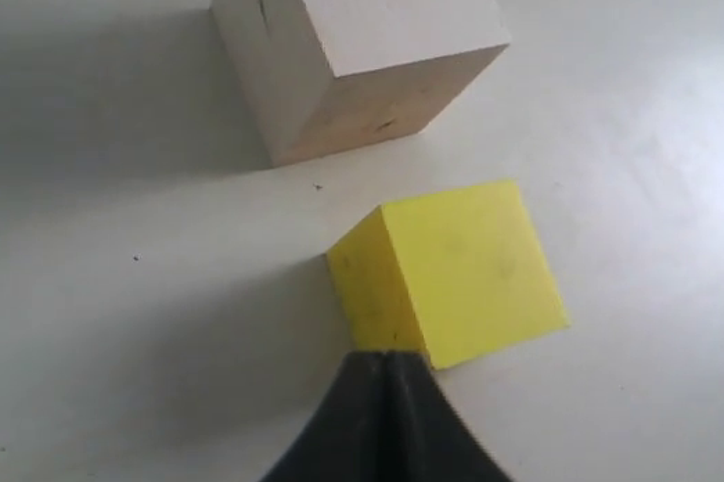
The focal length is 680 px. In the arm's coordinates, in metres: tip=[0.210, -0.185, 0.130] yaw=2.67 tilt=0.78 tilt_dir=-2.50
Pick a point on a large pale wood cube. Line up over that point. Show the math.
Large pale wood cube: pixel (360, 24)
Spot straight below the gripper: (221, 429)
Error right in the picture ≈ 0.023 m
Error up in the picture ≈ 0.131 m
Picture right, in the arm's axes = (cos(yaw), sin(yaw)) = (cos(2.67), sin(2.67)) = (-0.891, 0.454)
Picture up, in the arm's axes = (-sin(yaw), cos(yaw)) = (-0.454, -0.891)
Move = error right × picture right + error up × picture up = 0.023 × (-0.891, 0.454) + 0.131 × (-0.454, -0.891) = (-0.080, -0.106) m
Goal = tip + move = (0.210, -0.185) + (-0.080, -0.106) = (0.130, -0.291) m
Length of the move = √((-0.080)² + (-0.106)²) = 0.133 m
Already lined up (within 0.02 m)? 0.133 ≥ 0.02, so no
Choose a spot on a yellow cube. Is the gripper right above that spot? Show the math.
Yellow cube: pixel (443, 276)
Spot straight below the gripper: (221, 429)
Error right in the picture ≈ 0.061 m
Error up in the picture ≈ 0.049 m
Picture right, in the arm's axes = (cos(yaw), sin(yaw)) = (cos(2.67), sin(2.67)) = (-0.891, 0.454)
Picture up, in the arm's axes = (-sin(yaw), cos(yaw)) = (-0.454, -0.891)
Move = error right × picture right + error up × picture up = 0.061 × (-0.891, 0.454) + 0.049 × (-0.454, -0.891) = (-0.077, -0.016) m
Goal = tip + move = (0.210, -0.185) + (-0.077, -0.016) = (0.133, -0.201) m
Length of the move = √((-0.077)² + (-0.016)²) = 0.079 m
Lined up (within 0.02 m)? 0.079 ≥ 0.02, so no
